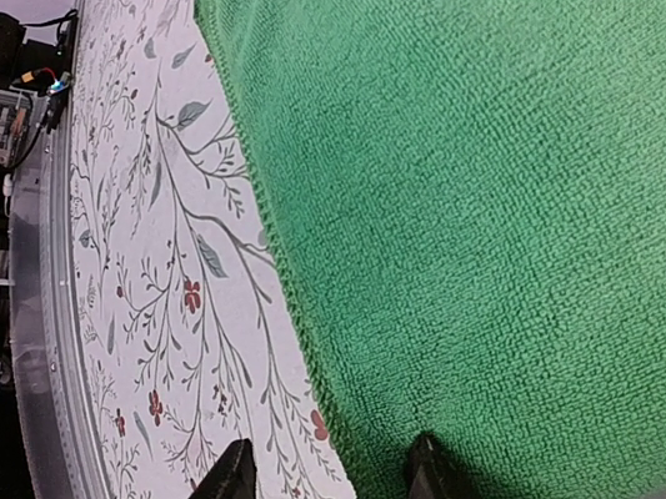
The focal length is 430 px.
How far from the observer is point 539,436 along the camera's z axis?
0.07 m

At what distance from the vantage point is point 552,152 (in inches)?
2.76

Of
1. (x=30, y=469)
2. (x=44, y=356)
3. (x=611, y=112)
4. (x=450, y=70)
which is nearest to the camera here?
(x=611, y=112)

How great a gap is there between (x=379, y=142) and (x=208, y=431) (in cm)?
14.0

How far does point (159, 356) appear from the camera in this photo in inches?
7.81

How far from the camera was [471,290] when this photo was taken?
82 millimetres

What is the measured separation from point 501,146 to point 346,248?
0.145ft

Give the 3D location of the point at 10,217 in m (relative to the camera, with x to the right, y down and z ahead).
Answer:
(-0.705, -0.065, 0.746)

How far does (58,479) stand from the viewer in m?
0.38

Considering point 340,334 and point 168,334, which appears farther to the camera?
point 168,334

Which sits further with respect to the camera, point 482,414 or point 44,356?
point 44,356

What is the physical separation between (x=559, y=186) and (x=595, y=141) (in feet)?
0.04

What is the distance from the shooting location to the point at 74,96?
1.299 feet

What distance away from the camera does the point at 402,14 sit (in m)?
0.09

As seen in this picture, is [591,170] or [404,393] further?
[404,393]

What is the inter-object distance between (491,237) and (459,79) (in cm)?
3.4

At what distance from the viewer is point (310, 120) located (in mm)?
113

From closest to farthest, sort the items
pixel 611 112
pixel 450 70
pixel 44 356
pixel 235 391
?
pixel 611 112 < pixel 450 70 < pixel 235 391 < pixel 44 356

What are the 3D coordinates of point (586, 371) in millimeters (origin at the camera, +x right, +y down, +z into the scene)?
(45, 22, 64)

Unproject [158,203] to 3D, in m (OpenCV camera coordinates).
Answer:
(-0.091, -0.024, 0.209)

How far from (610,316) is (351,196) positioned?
0.211 ft

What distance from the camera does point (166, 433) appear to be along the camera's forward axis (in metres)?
0.19

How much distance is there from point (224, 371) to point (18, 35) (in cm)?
53.0
